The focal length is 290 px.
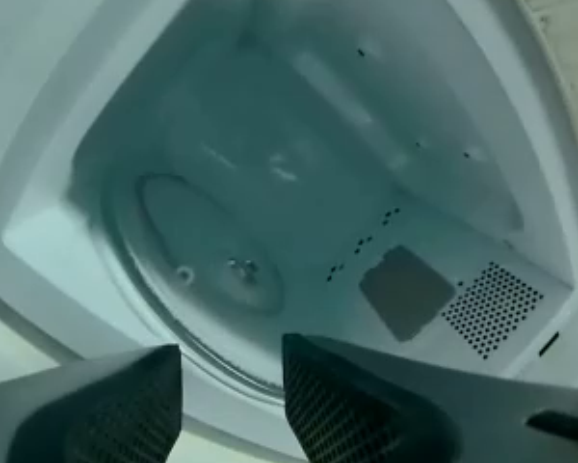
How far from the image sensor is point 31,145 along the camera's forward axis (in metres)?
0.07

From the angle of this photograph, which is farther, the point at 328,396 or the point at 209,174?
the point at 209,174

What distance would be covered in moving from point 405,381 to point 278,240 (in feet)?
1.08

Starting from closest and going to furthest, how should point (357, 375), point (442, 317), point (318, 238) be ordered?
point (357, 375), point (442, 317), point (318, 238)

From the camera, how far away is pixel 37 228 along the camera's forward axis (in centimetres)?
10.0

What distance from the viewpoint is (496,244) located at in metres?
0.25

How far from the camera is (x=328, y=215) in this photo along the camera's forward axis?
1.296 feet

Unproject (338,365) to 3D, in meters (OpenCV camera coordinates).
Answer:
(0.014, 0.037, 0.078)

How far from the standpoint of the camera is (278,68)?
0.986ft

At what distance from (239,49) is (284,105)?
0.271 ft

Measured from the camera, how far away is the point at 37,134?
6.7 cm

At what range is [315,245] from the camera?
0.41m

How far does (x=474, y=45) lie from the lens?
3.70 inches

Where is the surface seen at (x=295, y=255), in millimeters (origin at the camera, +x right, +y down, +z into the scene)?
(10, 34, 407)

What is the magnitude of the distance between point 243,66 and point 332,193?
0.637ft

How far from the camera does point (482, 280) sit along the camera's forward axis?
24.0cm

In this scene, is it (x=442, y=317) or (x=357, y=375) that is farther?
(x=442, y=317)

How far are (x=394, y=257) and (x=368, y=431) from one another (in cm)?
29.7

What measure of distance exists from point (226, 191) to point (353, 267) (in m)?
0.19

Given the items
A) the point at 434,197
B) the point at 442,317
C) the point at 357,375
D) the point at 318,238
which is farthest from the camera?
the point at 318,238

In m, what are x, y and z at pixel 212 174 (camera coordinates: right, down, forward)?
(-0.092, -0.069, 0.339)

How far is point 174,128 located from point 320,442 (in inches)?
12.66

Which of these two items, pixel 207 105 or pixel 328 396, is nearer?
pixel 328 396
